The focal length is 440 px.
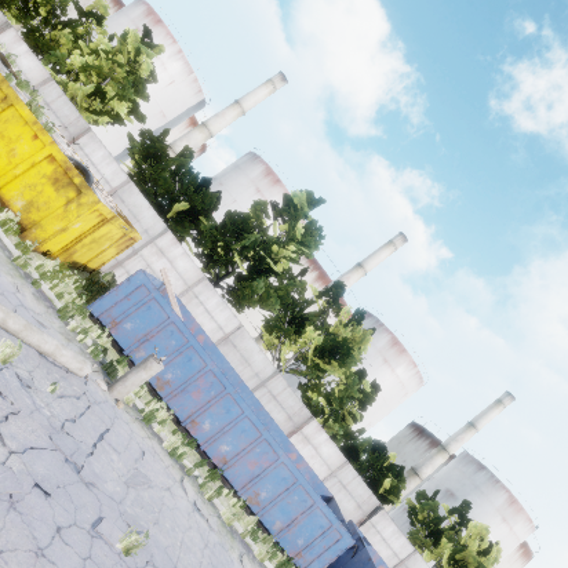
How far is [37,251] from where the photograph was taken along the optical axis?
15.0 m

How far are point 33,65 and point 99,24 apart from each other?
6931 mm

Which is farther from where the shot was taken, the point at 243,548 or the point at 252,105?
the point at 252,105

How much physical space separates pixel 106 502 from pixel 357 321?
19.2m

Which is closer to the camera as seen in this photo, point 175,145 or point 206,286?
point 206,286

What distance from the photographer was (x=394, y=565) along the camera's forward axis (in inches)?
808

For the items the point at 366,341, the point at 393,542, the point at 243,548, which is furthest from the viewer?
the point at 366,341

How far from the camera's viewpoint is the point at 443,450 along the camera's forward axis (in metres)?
52.3

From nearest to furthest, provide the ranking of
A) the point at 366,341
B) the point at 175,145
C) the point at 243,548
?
the point at 243,548, the point at 366,341, the point at 175,145

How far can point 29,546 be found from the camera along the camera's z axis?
18.1ft

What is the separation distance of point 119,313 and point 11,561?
10098 mm

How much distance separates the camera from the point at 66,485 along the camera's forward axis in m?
7.13

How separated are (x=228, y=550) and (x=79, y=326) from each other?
7.27m

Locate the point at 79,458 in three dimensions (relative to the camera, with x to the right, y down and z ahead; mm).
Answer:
(-3656, 3167, 7868)

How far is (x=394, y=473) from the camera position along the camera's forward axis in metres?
25.1

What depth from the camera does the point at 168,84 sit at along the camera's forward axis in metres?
56.7

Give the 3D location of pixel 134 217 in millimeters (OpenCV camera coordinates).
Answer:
(-7070, -3018, 22269)

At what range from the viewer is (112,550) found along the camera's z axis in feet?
22.5

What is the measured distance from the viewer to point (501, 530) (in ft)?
163

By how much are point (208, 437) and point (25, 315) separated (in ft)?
21.9

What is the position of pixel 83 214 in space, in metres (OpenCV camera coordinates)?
(-6.24, -2.06, 14.75)

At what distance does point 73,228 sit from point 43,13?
1778cm

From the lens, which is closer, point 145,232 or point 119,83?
point 145,232
